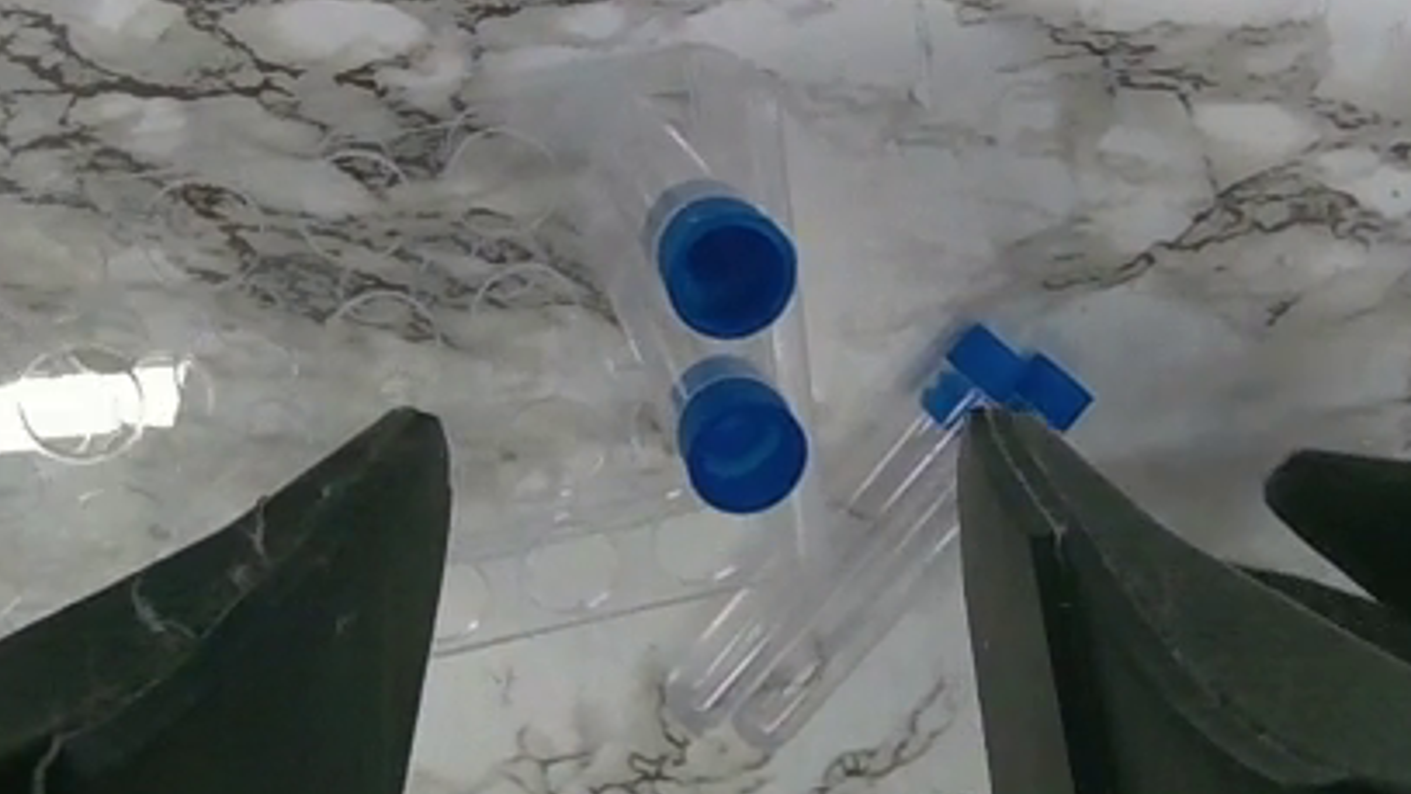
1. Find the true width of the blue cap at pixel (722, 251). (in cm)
about 1.3 cm
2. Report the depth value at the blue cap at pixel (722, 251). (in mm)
about 147 mm
